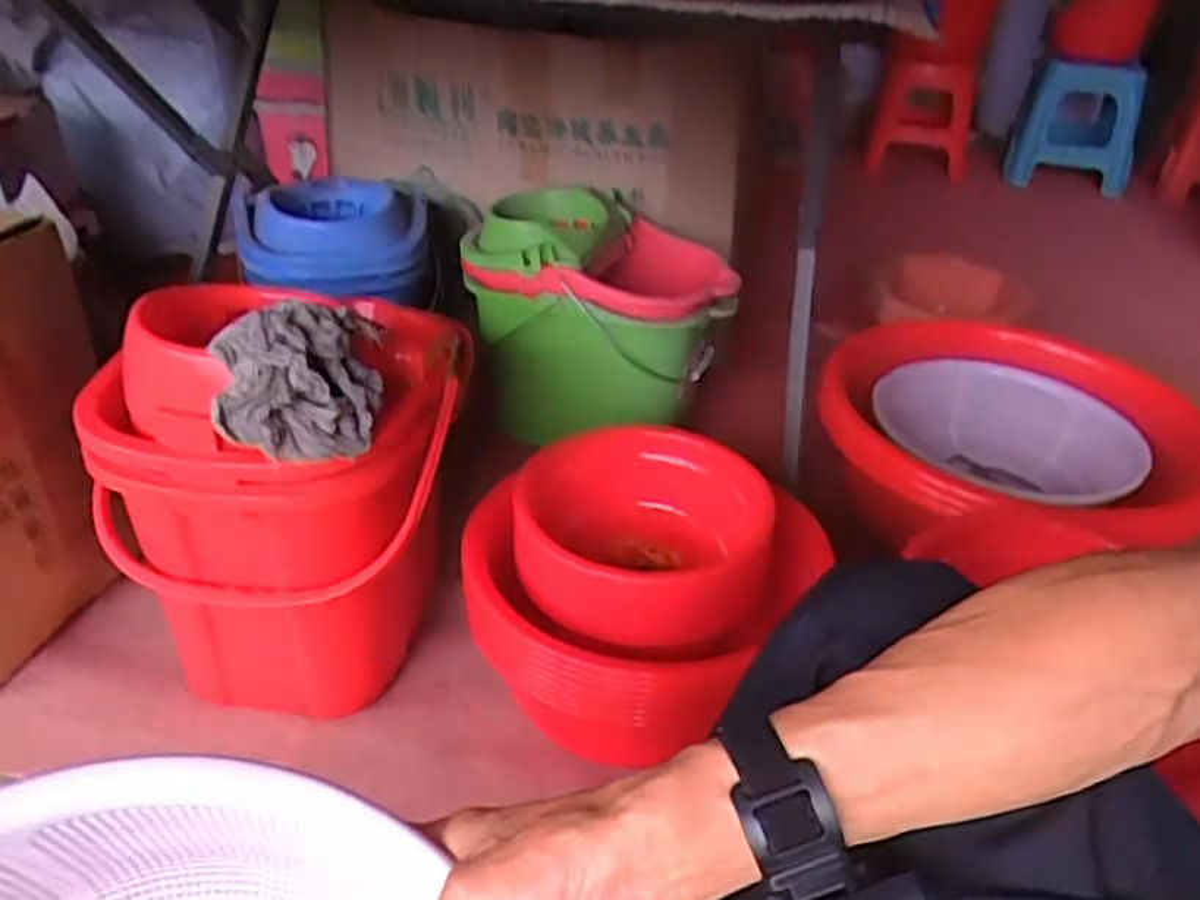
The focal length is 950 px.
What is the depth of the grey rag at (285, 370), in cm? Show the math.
Edge pixels: (214, 398), (383, 397)
True span ≈ 13.7 cm
Span in the image = sqrt((383 - 214)^2 + (398 - 397)^2) = 169 px
Depth = focal length * true span / span in the image = 950 * 13.7 / 169 = 77.0 cm
